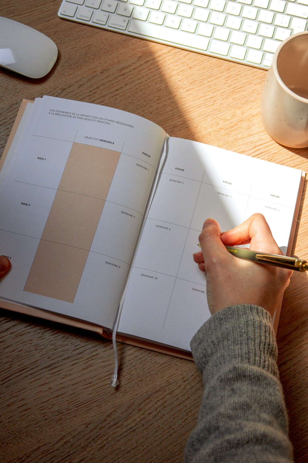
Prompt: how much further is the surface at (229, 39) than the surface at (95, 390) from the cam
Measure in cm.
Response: 8.7

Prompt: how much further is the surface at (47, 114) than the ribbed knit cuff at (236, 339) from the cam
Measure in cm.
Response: 11.2

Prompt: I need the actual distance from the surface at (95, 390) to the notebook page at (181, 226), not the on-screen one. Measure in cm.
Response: 18.0

